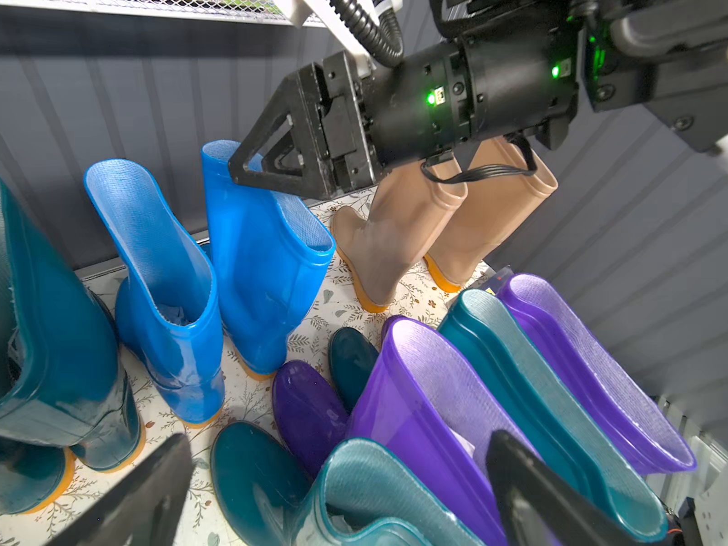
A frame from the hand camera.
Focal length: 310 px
depth of the point at (63, 114)
Answer in centimetres. Leave out the unit. 33.1
Of the point at (627, 468) and the point at (276, 493), which is a longer way from the camera? point at (276, 493)
Can you tell if the point at (300, 43) is more than 70 cm away from the camera? No.
How far is the point at (493, 319) from me, looking through this camera, in centimetres? Leave out the unit. 24.3
Which one is less deep in the scene, the point at (104, 148) or the point at (671, 416)? point at (104, 148)
